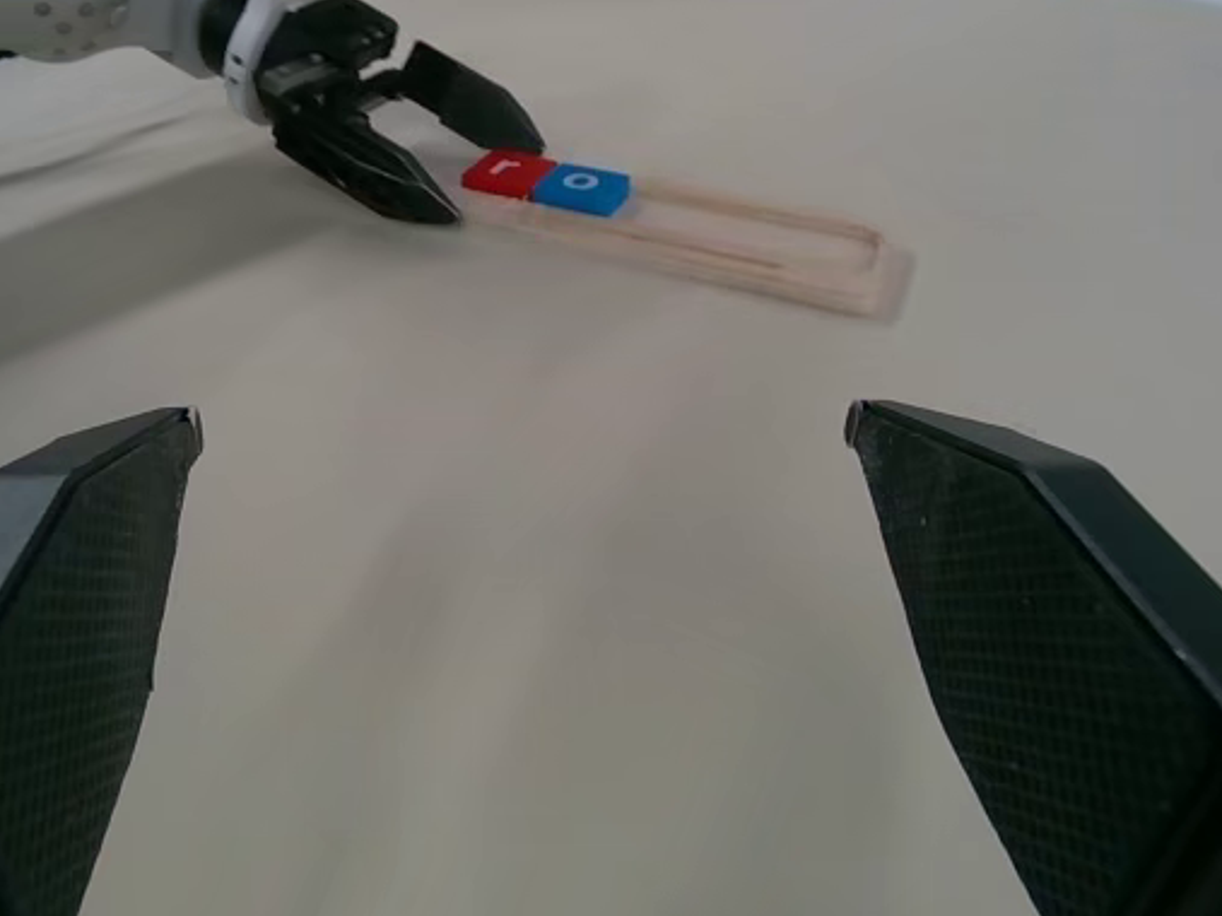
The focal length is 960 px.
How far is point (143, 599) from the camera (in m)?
0.087
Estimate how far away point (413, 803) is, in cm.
17.1
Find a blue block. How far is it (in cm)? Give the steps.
Pixel: (574, 189)
Edge pixels: (540, 182), (628, 197)
Apparent size = √((628 - 540)² + (197 - 182)²) = 89 px
Physical size ≈ 3.6 cm
Depth = focal length × physical size / apparent size = 960 × 3.6 / 89 = 38.8 cm
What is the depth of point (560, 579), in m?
0.212
